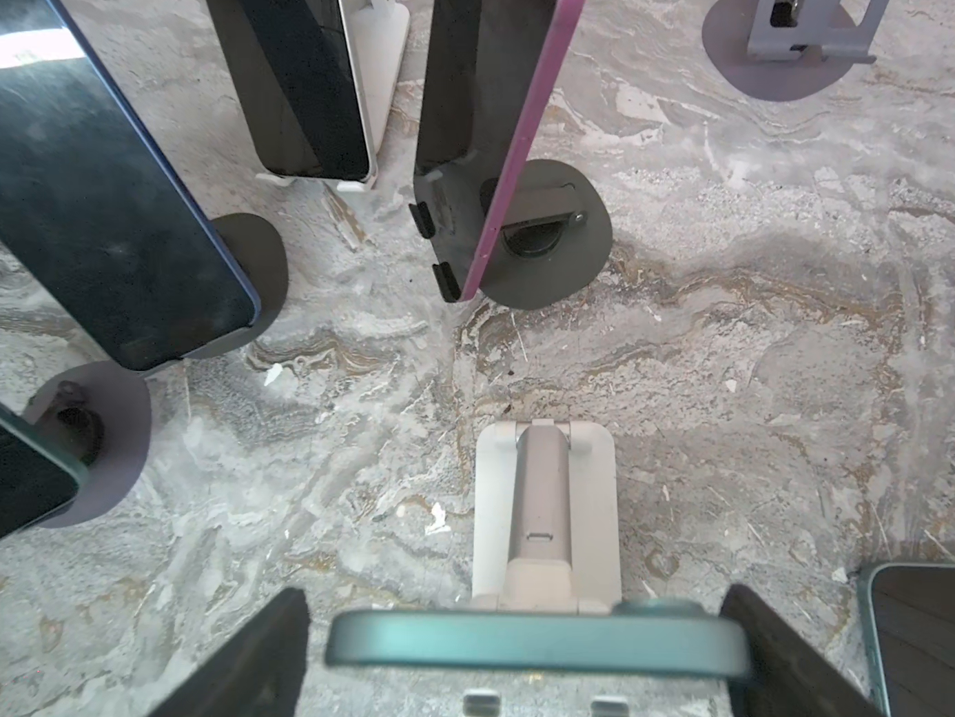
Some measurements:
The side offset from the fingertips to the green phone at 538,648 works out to 0.2 inches to the right.
